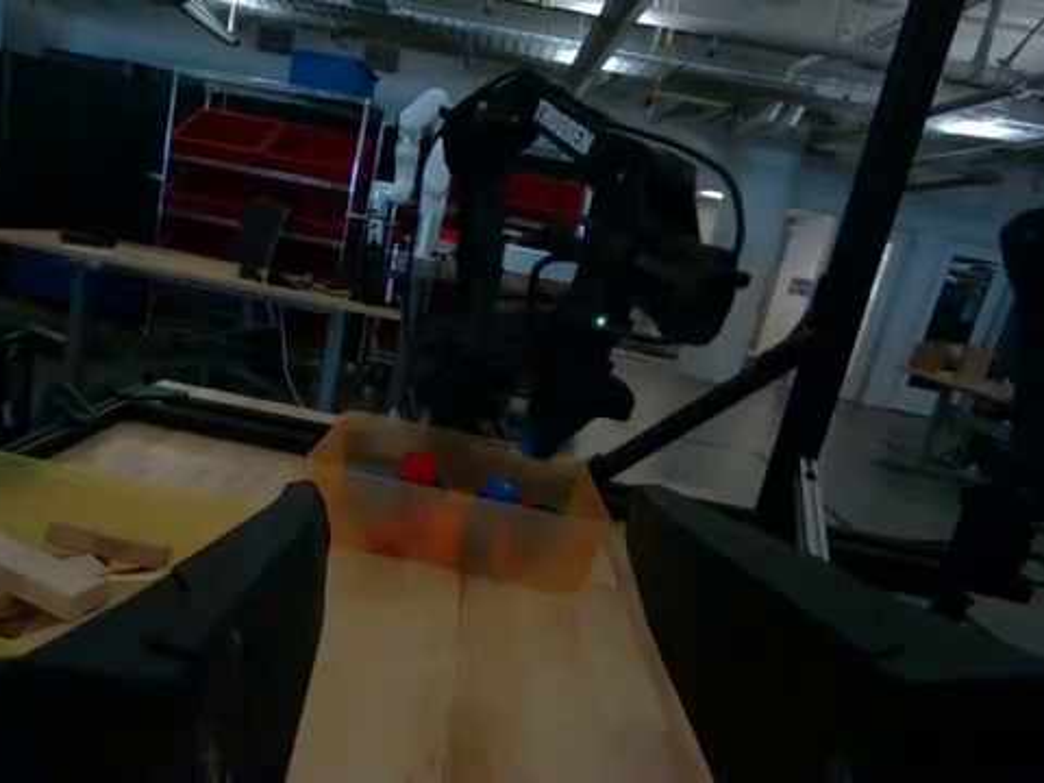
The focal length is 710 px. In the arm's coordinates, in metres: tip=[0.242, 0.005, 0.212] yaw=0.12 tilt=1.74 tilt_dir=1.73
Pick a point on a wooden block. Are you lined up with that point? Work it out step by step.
Wooden block: pixel (9, 564)
Spot straight below the gripper: below the picture
Offset right in the picture ~ -0.200 m
Offset up in the picture ~ 0.239 m
Picture right, in the arm's axes = (cos(yaw), sin(yaw)) = (cos(0.12), sin(0.12)) = (0.993, 0.120)
Picture up, in the arm's axes = (-sin(yaw), cos(yaw)) = (-0.120, 0.993)
Move = offset right * picture right + offset up * picture up = -0.200 * (0.993, 0.120) + 0.239 * (-0.120, 0.993) = (-0.227, 0.213) m
New position = tip + move = (0.242, 0.005) + (-0.227, 0.213) = (0.015, 0.218) m
Distance to move = sqrt((-0.227)**2 + 0.213**2) = 0.311 m
Lined up (within 0.02 m)? 0.311 >= 0.02, so no
